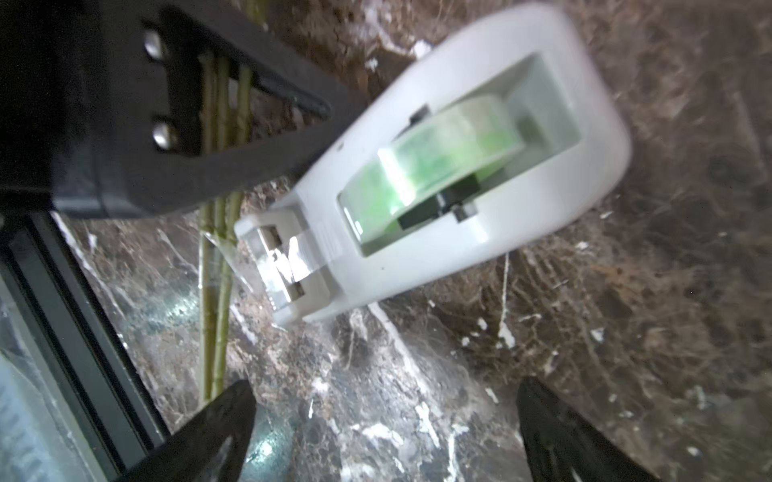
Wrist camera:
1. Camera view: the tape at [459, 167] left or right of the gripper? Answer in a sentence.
Relative to my fingers, the tape at [459, 167] is on my right.
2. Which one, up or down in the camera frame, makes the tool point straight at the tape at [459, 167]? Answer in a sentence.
For the fingers to point right at the tape at [459, 167], the wrist-cam view says move up.
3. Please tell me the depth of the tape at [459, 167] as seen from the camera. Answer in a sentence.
Measured from the camera, the tape at [459, 167] is 58 mm away.
